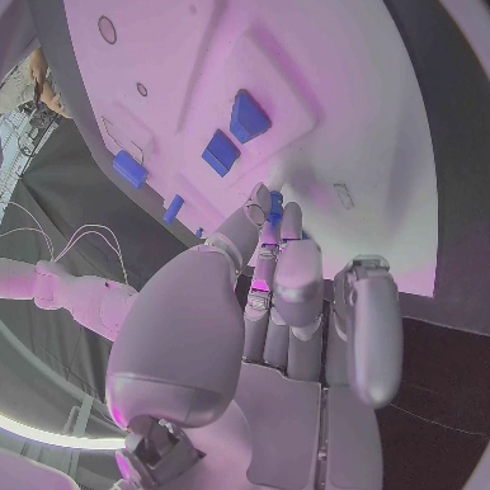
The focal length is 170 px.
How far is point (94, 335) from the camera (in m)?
1.079
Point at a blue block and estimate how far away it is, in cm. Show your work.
Pixel: (249, 121)
Endpoints: (233, 103), (257, 135)
Size in the image = √((257 − 233)² + (135 − 103)²) = 40 px
Physical size ≈ 2.0 cm
Depth = focal length × physical size / size in the image = 170 × 2.0 / 40 = 8.5 cm
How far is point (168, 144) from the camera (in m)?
0.167
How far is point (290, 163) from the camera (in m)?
0.108
